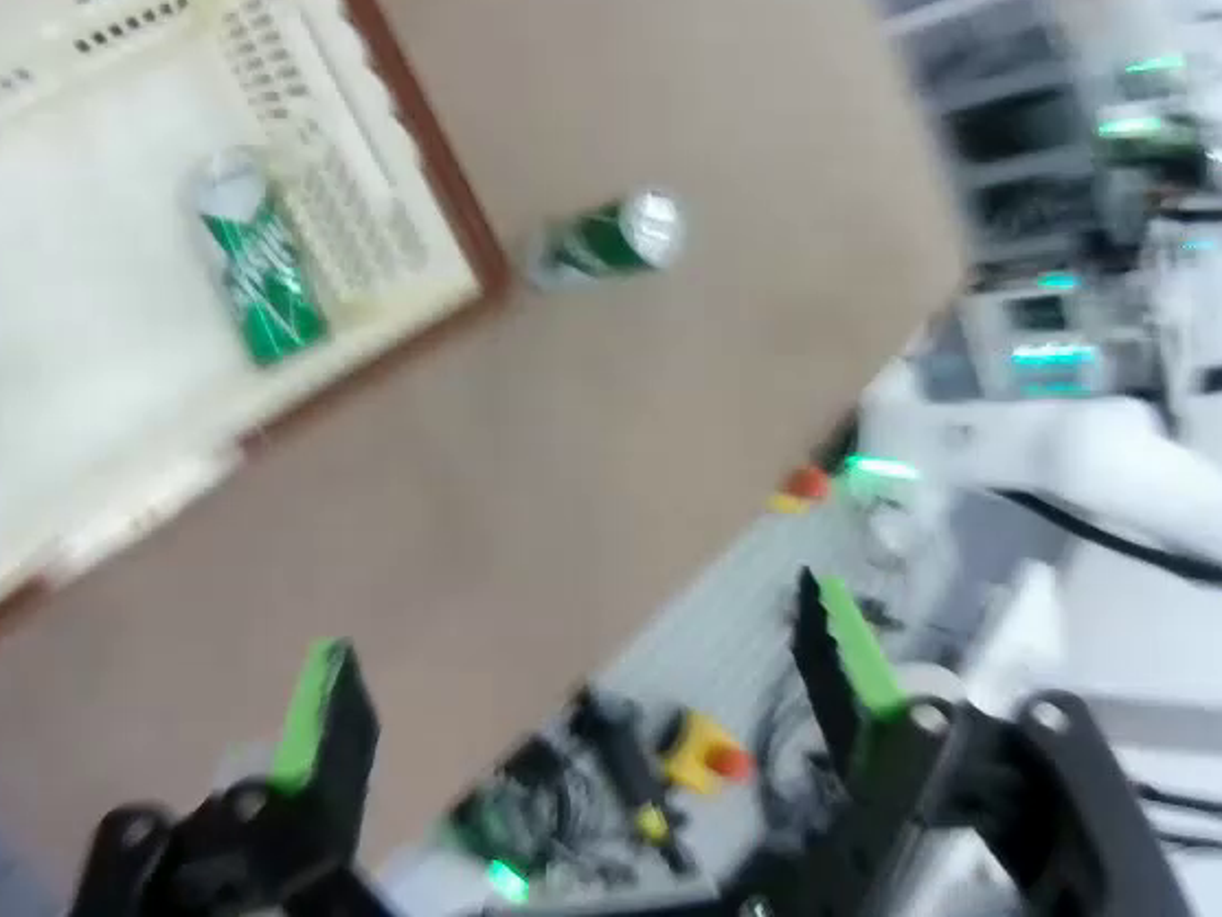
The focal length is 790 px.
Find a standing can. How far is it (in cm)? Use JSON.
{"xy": [608, 240], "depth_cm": 51.6}
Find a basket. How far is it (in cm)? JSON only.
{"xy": [400, 102], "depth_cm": 33.3}
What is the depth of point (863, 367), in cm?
85.1
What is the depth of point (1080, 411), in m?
0.764
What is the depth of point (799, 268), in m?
0.787
